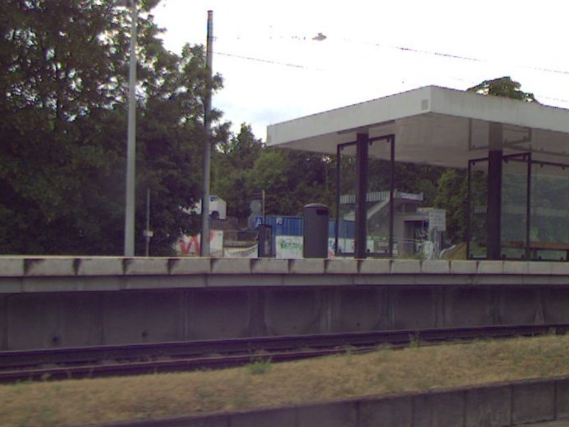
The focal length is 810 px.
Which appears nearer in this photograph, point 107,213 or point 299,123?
point 299,123

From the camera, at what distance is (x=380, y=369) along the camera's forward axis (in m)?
6.03

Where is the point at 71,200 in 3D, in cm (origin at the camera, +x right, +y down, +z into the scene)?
(-819, -46, 3089)

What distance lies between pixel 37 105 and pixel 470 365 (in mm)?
29898

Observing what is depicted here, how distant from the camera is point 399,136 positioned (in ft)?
54.3

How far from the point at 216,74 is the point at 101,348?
1120 inches

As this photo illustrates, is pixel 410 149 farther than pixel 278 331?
Yes

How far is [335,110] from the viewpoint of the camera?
49.9 feet

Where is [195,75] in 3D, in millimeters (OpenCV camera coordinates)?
(-3821, -5608, 34767)

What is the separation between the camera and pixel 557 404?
6629 millimetres

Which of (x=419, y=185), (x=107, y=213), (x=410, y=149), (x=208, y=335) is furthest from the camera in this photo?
(x=419, y=185)

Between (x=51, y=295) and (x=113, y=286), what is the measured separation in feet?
2.75

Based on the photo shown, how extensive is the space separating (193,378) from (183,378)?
87 mm

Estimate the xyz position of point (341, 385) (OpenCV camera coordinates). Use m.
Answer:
(0.40, 1.18, 5.78)

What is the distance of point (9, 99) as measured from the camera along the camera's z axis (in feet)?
97.8

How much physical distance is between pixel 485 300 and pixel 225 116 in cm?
2310

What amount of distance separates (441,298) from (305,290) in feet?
9.07

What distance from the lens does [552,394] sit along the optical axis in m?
6.59

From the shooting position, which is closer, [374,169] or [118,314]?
[118,314]

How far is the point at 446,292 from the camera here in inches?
537

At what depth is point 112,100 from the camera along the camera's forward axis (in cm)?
3418

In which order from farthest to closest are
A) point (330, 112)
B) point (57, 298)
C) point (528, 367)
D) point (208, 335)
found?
point (330, 112) → point (208, 335) → point (57, 298) → point (528, 367)

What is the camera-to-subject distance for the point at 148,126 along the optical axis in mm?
33922
